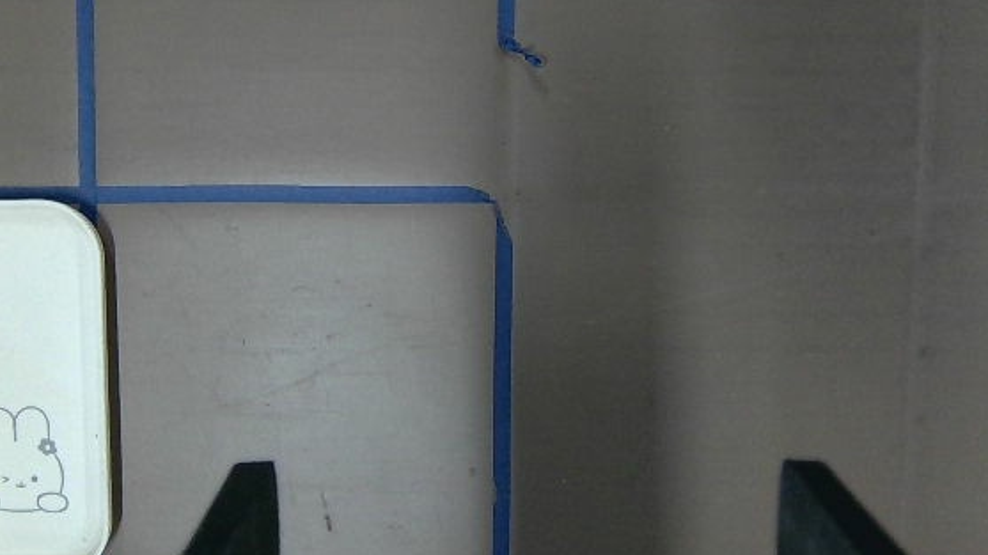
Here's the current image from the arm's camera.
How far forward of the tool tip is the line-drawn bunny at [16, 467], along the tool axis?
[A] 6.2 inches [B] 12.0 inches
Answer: [B]
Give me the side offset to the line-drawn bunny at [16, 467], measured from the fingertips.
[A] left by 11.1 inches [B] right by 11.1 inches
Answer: [A]
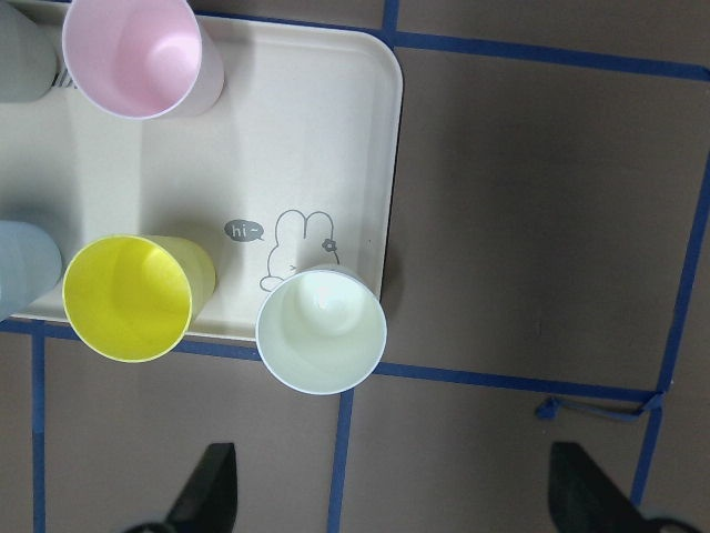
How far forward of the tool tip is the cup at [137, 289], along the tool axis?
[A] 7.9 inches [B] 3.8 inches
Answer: [A]
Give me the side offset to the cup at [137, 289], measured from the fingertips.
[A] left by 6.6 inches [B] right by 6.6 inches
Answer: [A]
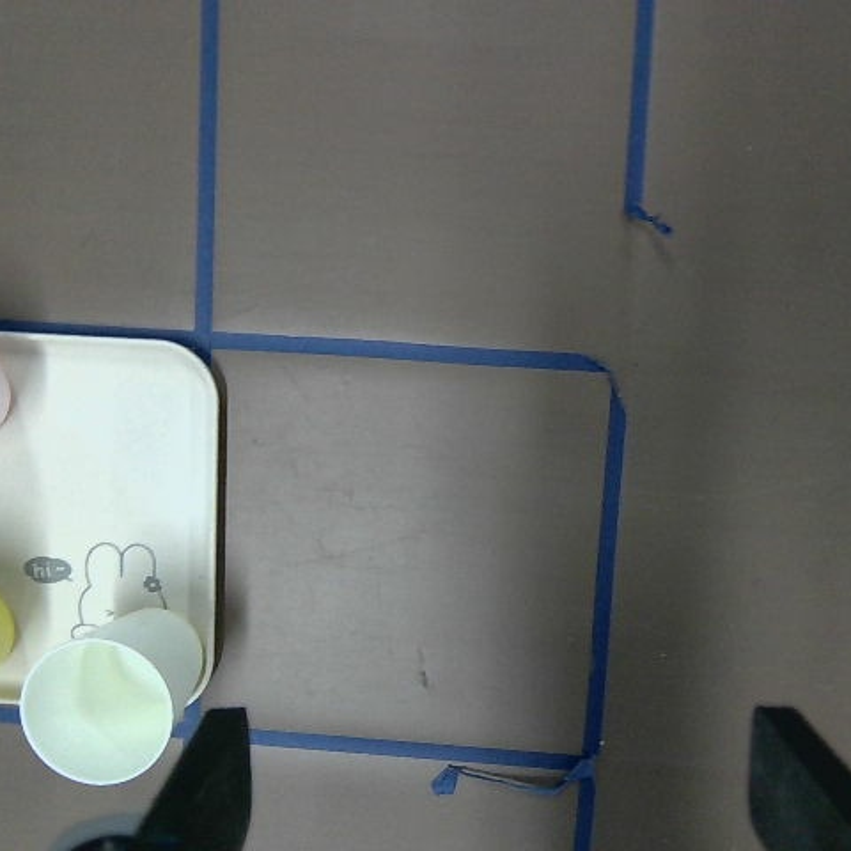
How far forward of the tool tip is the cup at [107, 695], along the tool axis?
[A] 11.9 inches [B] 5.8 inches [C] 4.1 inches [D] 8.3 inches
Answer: [A]
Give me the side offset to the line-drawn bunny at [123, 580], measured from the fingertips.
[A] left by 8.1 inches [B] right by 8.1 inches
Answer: [A]
